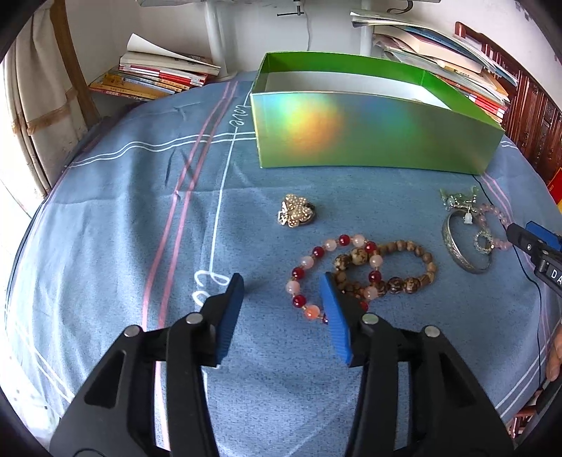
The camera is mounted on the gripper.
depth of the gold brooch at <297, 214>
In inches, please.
The z-distance from the camera to the gold brooch at <297, 214> is 6 in.
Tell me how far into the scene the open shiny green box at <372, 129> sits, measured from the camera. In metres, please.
Measured from the camera, the open shiny green box at <372, 129> is 0.15 m away.
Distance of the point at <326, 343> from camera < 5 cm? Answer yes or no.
no
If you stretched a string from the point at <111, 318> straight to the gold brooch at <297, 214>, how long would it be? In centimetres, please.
The estimated distance from the gold brooch at <297, 214> to the point at <111, 318> is 16 cm.
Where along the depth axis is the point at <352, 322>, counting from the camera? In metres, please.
Relative to the camera, the point at <352, 322> sits at a depth of 0.08 m.
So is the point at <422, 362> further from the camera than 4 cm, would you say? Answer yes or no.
yes
